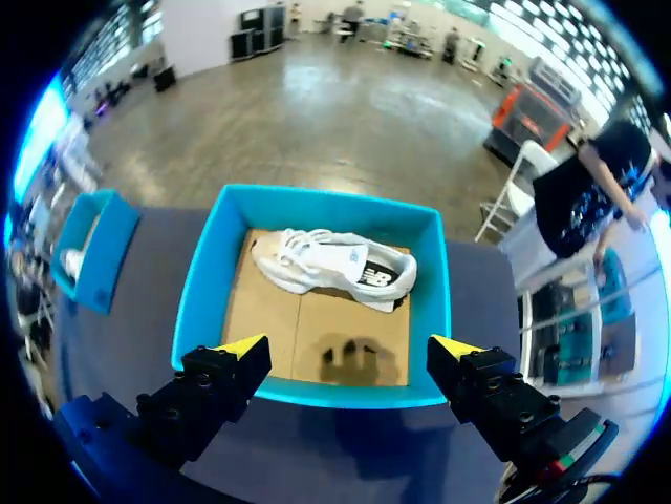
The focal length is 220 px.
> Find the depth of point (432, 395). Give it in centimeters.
I'd say 25 cm.
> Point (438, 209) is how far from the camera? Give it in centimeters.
Somewhere near 156 cm.
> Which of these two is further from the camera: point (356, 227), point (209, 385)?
Point (356, 227), by depth.
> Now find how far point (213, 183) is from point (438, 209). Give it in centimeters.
roughly 178 cm
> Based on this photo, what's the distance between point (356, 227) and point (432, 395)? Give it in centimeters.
Approximately 31 cm.
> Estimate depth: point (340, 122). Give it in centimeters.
192 cm from the camera.
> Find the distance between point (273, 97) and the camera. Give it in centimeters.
209 cm.
